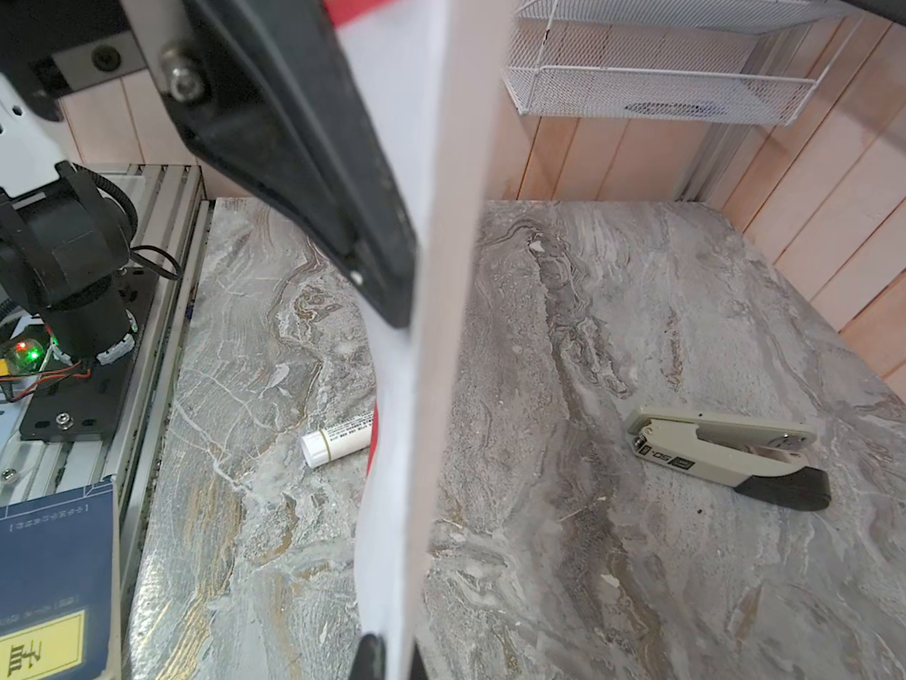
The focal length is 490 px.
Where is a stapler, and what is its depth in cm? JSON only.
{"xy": [733, 450], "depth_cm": 39.6}
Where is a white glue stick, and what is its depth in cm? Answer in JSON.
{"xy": [327, 444], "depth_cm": 37.6}
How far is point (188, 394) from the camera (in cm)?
42.5
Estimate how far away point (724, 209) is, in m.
0.70
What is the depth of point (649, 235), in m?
0.64
